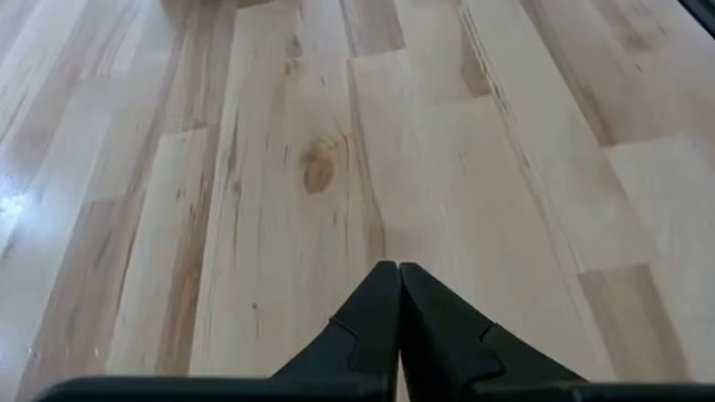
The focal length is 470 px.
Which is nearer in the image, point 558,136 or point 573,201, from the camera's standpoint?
point 573,201

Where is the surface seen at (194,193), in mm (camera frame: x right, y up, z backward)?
(-99, 4, -283)

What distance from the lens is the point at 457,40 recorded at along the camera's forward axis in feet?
1.078

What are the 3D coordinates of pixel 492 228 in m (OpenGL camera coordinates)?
(0.068, -0.014, -0.233)

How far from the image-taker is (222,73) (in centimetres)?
35.4

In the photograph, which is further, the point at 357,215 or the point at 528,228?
the point at 357,215

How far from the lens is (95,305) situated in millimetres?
247

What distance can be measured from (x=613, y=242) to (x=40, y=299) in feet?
0.987

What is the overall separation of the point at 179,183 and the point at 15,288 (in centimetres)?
10.8

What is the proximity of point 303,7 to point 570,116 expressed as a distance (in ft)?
0.778

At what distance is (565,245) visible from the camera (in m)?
0.220

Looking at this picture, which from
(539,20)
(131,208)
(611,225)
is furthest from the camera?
(539,20)

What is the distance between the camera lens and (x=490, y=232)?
0.231 m

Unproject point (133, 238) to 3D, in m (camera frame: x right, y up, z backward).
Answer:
(-0.130, -0.022, -0.270)

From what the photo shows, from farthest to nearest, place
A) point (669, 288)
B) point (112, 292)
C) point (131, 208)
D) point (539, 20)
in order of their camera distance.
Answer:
point (539, 20), point (131, 208), point (112, 292), point (669, 288)

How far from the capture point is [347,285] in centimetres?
22.7

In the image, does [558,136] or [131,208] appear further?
[131,208]

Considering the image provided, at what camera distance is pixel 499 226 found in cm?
23.2

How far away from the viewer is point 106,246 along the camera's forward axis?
270mm

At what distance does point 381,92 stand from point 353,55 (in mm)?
50

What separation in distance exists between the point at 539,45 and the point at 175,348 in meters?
0.287

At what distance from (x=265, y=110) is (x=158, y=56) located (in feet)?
0.440

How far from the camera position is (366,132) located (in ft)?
0.948
